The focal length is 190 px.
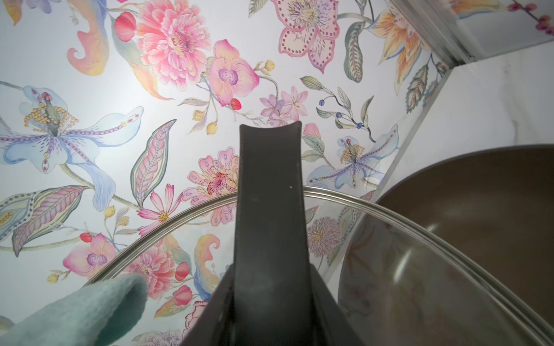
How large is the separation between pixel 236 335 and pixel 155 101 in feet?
1.216

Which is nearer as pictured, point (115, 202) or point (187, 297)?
point (115, 202)

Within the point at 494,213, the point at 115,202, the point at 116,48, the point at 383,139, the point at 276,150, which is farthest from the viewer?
the point at 383,139

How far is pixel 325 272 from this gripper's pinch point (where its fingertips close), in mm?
425

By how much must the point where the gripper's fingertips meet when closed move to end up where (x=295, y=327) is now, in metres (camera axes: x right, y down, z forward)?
(0.008, 0.001, -0.029)

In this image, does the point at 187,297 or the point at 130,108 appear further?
the point at 187,297

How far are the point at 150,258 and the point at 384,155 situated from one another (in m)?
0.541

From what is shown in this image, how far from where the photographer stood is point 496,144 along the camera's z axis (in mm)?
280

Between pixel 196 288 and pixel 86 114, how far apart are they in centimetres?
36.4

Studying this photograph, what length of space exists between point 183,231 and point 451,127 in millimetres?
537

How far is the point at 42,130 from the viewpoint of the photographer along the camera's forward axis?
31.2cm

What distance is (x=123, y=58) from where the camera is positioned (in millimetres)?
320

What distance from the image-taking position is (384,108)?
43.7cm

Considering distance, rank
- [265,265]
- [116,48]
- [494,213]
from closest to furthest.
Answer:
[265,265] → [494,213] → [116,48]

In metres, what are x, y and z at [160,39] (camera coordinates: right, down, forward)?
(-0.186, -0.199, 0.326)

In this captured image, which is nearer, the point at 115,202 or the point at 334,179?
the point at 115,202

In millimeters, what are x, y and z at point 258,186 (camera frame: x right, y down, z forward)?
(-6, 9, 90)

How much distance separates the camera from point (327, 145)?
16.73 inches

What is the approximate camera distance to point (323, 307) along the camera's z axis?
0.068 meters

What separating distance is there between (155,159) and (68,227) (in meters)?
0.185

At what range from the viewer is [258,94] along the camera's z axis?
1.230ft

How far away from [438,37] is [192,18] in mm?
489

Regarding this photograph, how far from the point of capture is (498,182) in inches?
8.17

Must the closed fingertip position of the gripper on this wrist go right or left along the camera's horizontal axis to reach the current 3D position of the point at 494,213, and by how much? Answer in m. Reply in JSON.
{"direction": "right", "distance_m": 0.253}

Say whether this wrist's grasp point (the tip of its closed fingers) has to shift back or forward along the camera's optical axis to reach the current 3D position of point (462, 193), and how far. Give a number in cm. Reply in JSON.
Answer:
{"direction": "forward", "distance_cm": 13.8}

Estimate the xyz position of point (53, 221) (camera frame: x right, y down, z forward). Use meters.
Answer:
(-0.376, 0.091, 0.334)

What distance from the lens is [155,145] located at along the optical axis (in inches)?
13.83
